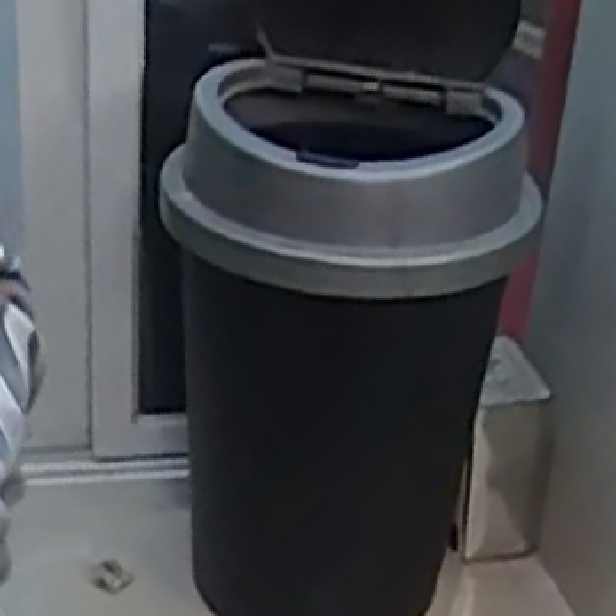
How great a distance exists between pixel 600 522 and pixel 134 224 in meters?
0.602

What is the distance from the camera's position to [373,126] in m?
1.363

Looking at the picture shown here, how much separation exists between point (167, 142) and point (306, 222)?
0.288 m

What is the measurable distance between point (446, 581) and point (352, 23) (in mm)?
672

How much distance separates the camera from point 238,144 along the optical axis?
4.130 feet

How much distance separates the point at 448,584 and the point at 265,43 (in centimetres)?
67.7

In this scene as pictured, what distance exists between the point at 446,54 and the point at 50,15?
0.400 m

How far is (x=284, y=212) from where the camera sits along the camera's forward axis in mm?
1236

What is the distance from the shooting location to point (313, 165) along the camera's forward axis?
3.965 feet

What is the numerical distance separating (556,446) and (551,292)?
175mm

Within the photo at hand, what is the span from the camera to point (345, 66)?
1.387m

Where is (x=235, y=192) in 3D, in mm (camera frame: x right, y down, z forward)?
(-67, -106, 1257)

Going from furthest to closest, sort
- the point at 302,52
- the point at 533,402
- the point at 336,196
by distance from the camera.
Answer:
the point at 533,402 → the point at 302,52 → the point at 336,196

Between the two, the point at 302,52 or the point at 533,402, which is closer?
the point at 302,52

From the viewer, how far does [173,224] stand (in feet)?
4.301

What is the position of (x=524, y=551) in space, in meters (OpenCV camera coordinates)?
(0.263, 0.295, 1.620)

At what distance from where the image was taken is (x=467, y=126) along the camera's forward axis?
132.1cm

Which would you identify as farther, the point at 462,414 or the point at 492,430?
the point at 492,430

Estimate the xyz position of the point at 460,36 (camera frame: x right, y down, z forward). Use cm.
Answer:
(14.5, -25.6, 131.2)

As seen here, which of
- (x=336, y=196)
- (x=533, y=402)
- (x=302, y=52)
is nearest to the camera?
(x=336, y=196)

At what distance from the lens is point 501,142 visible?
129.3cm

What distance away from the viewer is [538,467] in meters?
1.568

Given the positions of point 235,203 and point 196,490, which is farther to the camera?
point 196,490
